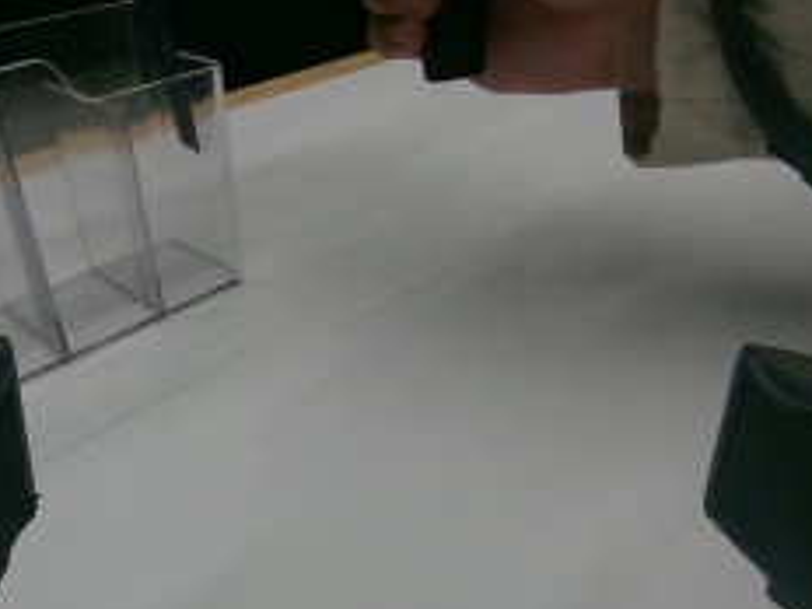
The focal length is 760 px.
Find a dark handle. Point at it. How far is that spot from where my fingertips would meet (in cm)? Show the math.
Where the fingertips would meet: pixel (383, 419), depth ~ 11.2 cm
Dark handle: pixel (467, 64), depth ~ 28.4 cm
Forward = object depth - fingertip depth = 28.4 - 11.2 = 17.2 cm
Right of the fingertips ~ 4.7 cm
Down from the fingertips ~ -13.0 cm
Straight-line distance = sqrt(forward**2 + right**2 + down**2) = sqrt(17.2**2 + 4.7**2 + (-13.0)**2) = 22.1 cm
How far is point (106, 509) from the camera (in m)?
0.213
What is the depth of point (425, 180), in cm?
39.9
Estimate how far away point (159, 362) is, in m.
0.272
